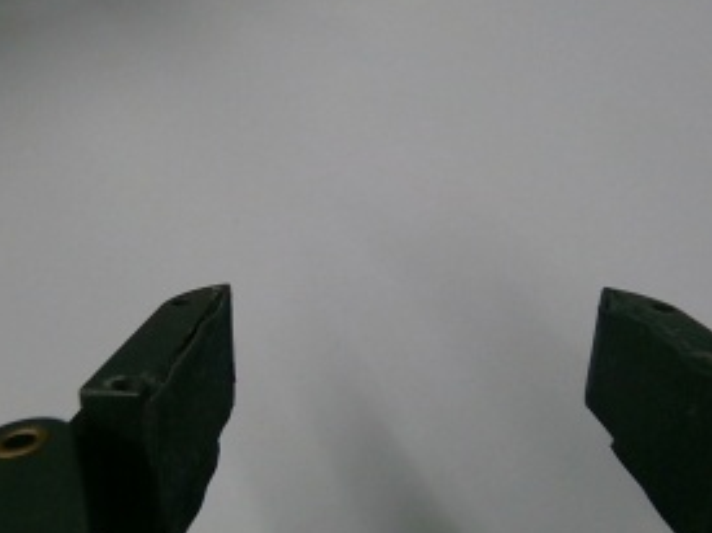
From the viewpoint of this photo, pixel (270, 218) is 8.7 in away.
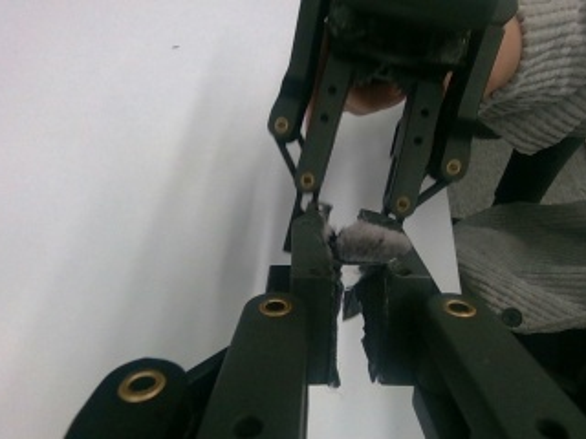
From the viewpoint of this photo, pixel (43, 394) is 8.1 in away.
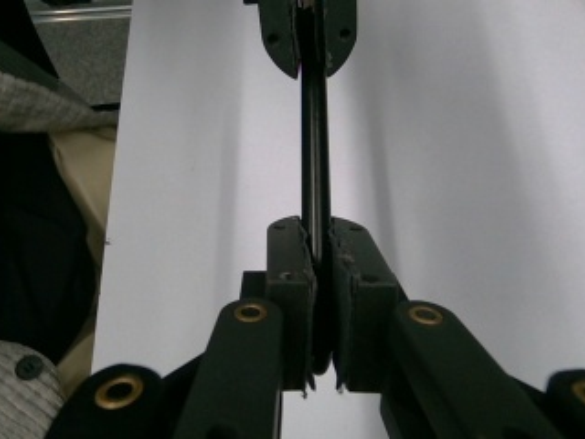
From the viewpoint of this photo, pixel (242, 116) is 8.7 in away.
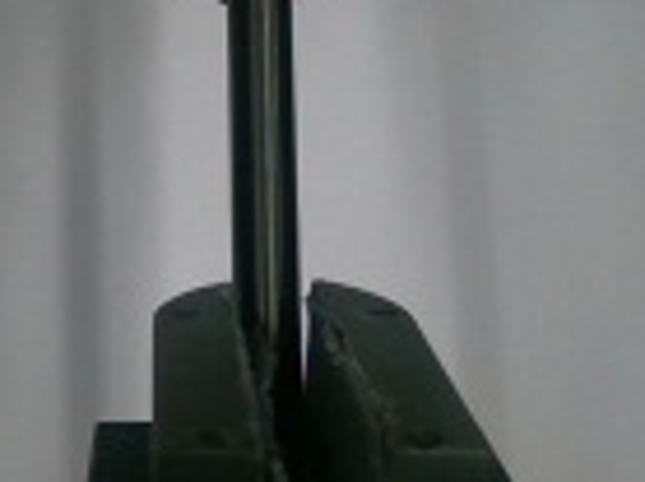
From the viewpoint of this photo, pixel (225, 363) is 3.4 in away.
